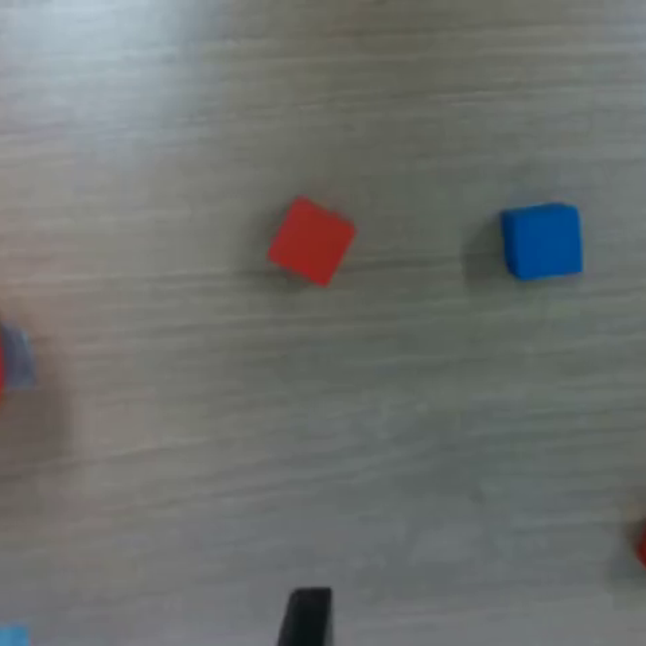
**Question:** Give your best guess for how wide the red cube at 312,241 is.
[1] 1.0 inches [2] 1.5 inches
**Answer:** [1] 1.0 inches

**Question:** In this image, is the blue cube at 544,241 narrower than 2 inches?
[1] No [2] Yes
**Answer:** [2] Yes

